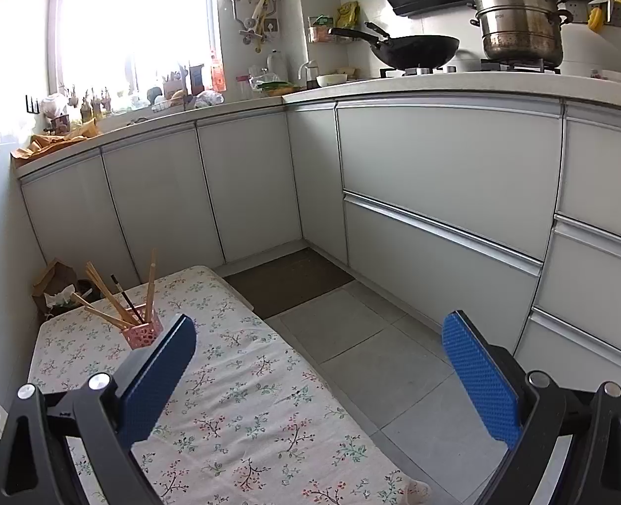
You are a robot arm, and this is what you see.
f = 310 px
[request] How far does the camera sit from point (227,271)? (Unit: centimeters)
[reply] 138.9
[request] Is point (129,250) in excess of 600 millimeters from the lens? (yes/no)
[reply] yes
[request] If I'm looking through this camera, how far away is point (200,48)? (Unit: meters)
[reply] 1.458
